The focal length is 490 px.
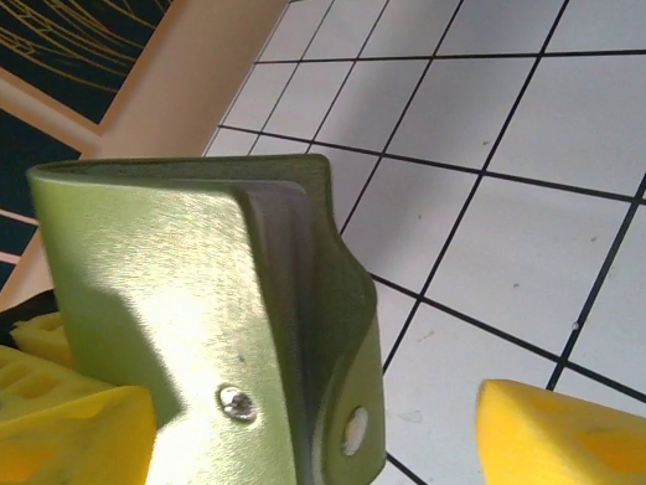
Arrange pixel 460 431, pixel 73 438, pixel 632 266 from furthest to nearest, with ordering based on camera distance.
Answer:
pixel 460 431 → pixel 632 266 → pixel 73 438

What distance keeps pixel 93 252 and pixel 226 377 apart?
1.74 inches

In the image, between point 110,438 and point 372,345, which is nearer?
point 110,438

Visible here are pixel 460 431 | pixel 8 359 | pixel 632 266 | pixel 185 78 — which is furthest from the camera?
pixel 185 78

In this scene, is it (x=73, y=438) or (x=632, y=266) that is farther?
(x=632, y=266)

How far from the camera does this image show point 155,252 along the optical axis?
0.103m

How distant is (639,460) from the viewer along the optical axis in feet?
0.236

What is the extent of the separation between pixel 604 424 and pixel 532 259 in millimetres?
248

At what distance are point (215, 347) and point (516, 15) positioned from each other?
394 mm

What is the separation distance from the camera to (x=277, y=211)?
3.65 inches

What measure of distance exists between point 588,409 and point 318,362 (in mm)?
51

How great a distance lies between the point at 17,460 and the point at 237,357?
4.2 cm

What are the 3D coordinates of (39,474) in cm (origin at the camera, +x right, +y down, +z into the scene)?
(-3.6, 3.0, 6.1)

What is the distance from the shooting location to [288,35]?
0.626m

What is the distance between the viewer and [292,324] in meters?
0.098

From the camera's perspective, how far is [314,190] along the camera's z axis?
10.5cm

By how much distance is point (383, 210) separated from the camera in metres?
0.399

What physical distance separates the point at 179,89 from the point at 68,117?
0.153 m

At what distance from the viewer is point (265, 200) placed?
0.090m

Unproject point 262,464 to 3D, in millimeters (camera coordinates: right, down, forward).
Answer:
(-14, 50, 110)

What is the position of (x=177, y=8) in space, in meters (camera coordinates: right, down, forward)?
(-0.201, -0.324, 0.657)

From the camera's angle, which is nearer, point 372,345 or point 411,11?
point 372,345

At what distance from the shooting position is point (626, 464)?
73 mm
